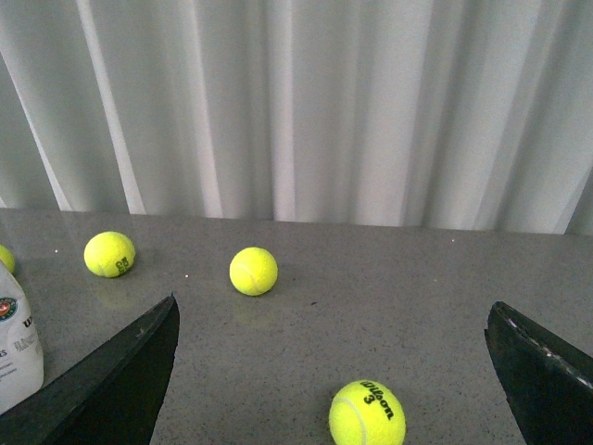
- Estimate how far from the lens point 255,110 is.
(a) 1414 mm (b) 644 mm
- b
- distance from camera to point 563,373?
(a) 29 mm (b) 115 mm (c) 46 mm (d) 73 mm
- d
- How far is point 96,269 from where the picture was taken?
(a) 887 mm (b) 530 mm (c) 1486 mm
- b
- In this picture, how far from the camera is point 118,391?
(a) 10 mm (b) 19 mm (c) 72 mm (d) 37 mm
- c
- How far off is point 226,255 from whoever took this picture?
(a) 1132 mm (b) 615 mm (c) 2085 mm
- b
